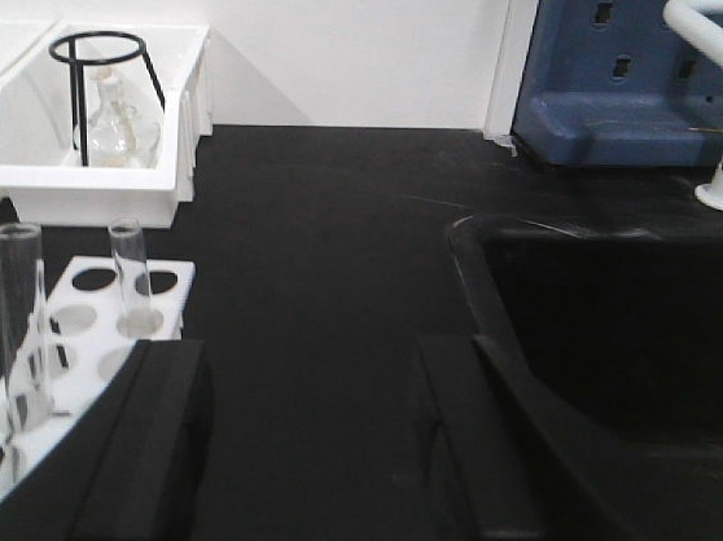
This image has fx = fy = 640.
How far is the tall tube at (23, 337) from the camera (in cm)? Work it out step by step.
Real span: about 8.7 cm
Edges: (15, 222), (30, 429)
Span in pixels = sqrt((30 - 15)^2 + (429 - 222)^2) = 208 px
Depth = focal length * real span / span in pixels = 640 * 8.7 / 208 = 26.8 cm
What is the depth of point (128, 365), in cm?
10.7
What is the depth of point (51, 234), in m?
0.550
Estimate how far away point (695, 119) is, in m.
0.661
